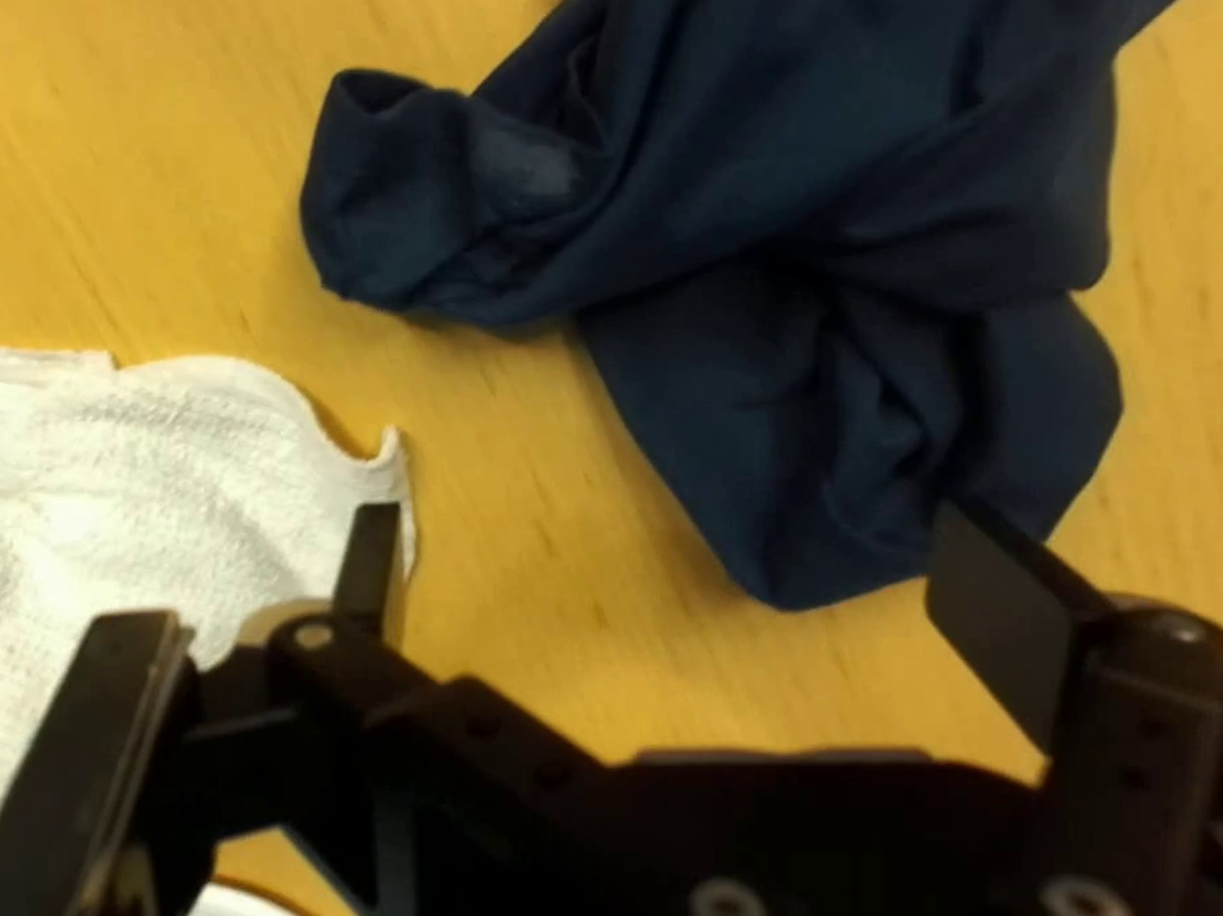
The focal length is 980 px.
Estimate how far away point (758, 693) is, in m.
0.374
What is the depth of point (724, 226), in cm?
25.7
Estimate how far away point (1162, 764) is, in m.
0.082
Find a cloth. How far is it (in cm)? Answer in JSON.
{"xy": [768, 170], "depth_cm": 24.7}
